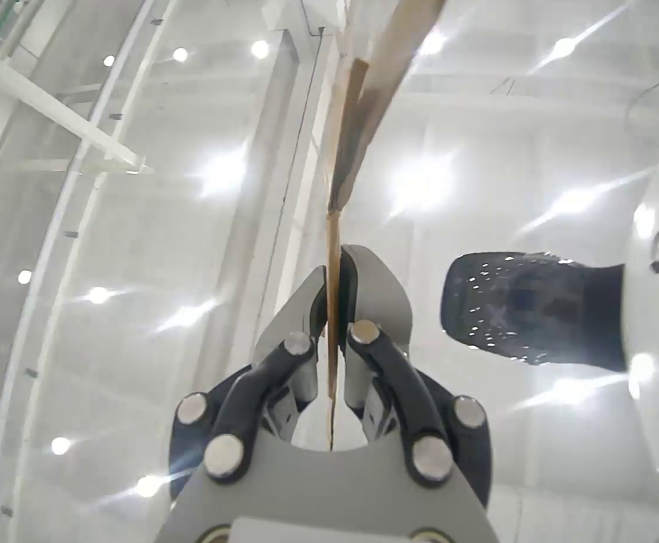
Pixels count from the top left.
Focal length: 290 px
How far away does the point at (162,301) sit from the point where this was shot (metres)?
4.034 m.
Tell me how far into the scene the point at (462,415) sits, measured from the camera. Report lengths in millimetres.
68 mm.
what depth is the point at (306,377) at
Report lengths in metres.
0.085 m.
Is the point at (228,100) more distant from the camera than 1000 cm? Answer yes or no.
No.
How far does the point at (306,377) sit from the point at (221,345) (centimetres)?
467.2 cm.
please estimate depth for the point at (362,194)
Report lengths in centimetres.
421.1 cm.
